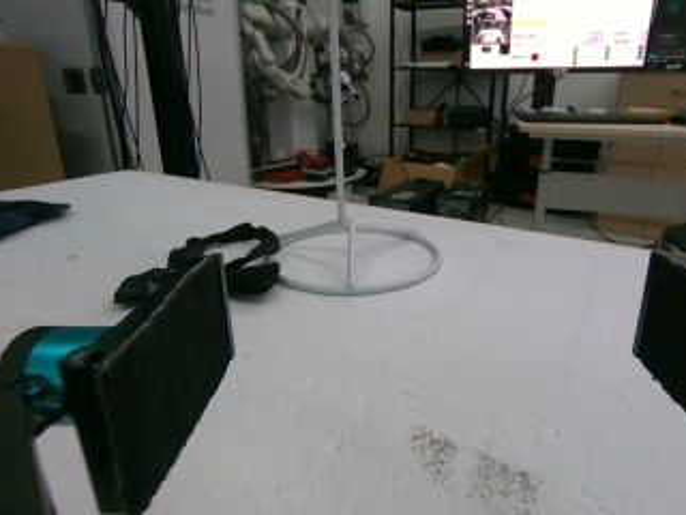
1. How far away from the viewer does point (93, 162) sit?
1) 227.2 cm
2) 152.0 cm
1) 227.2 cm
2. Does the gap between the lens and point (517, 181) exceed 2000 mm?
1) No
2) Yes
2) Yes
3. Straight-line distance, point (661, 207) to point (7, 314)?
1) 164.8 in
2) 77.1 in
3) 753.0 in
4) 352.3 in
2) 77.1 in
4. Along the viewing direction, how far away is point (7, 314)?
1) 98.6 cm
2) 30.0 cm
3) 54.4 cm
2) 30.0 cm
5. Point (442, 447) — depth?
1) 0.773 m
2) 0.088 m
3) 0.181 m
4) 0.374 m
3) 0.181 m
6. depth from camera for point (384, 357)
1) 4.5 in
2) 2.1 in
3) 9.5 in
3) 9.5 in
